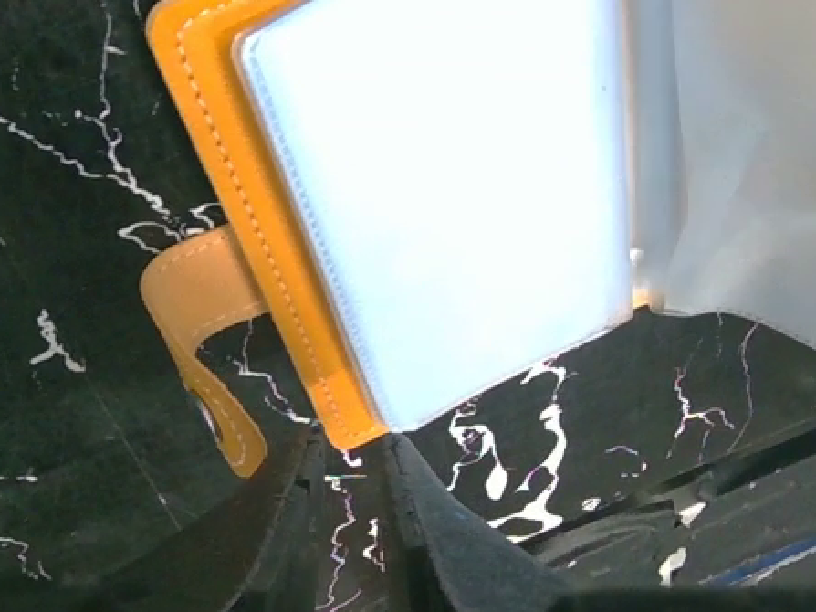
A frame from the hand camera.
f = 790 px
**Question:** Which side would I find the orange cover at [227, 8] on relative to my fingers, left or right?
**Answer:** left

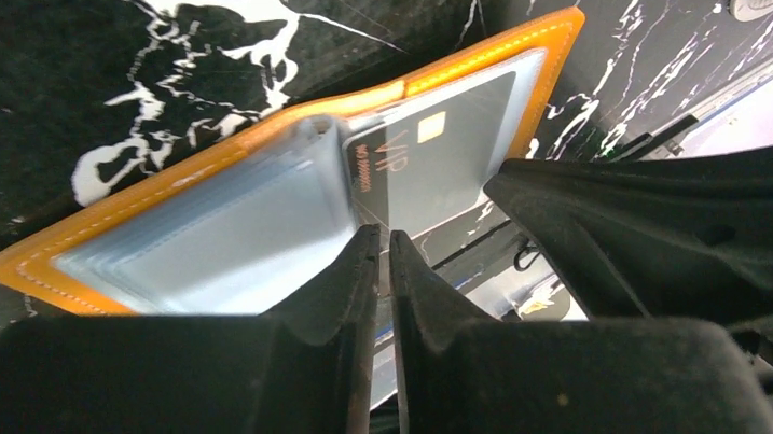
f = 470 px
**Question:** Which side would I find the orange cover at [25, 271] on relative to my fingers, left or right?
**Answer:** left

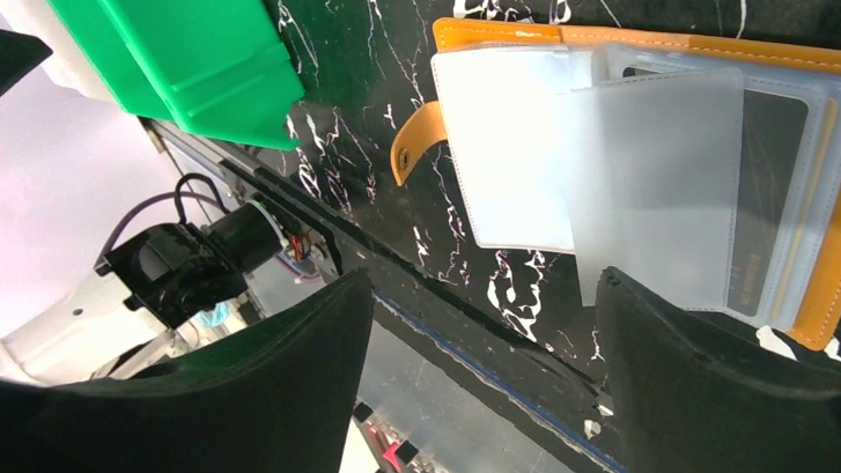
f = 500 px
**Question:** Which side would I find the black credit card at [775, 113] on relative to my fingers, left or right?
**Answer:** right

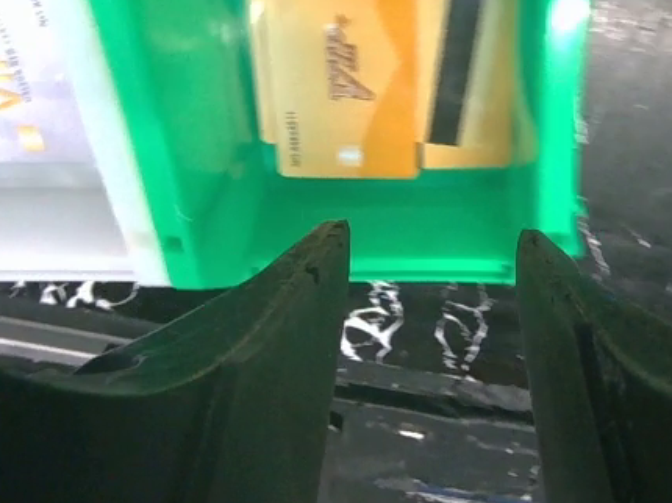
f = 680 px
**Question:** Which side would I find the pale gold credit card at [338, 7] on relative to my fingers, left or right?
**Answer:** left

